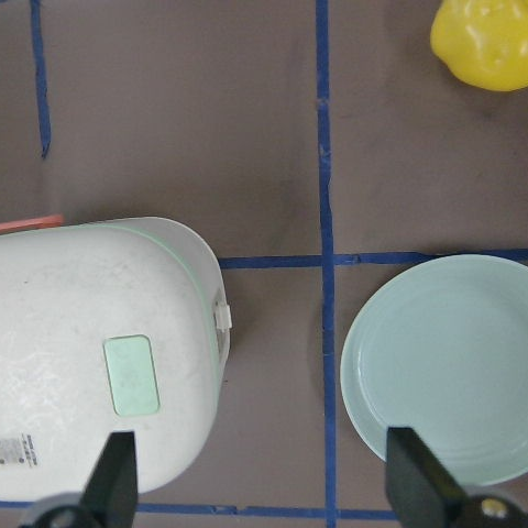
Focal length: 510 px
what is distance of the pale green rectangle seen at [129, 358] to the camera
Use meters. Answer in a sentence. The estimated depth of the pale green rectangle seen at [129, 358] from the camera is 0.279 meters.
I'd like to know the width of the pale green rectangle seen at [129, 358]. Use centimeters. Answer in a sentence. The physical width of the pale green rectangle seen at [129, 358] comes out to 2.6 centimeters.
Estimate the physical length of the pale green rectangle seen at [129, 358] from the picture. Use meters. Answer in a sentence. The true length of the pale green rectangle seen at [129, 358], not its pixel size, is 0.045 meters.
